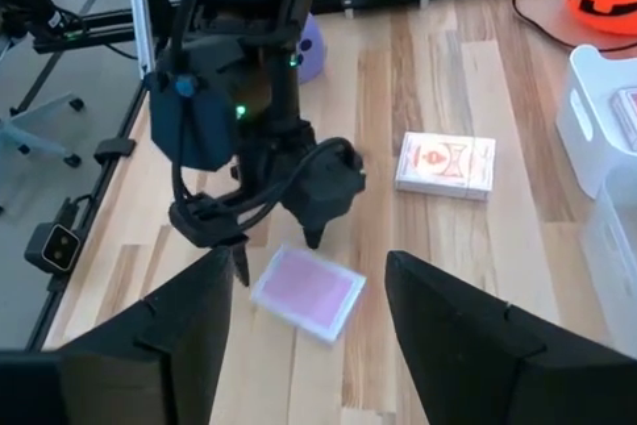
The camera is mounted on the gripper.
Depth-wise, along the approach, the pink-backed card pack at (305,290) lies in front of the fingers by 25.6 cm.
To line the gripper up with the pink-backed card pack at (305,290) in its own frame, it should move 2.3 cm to the right and 17.6 cm down.
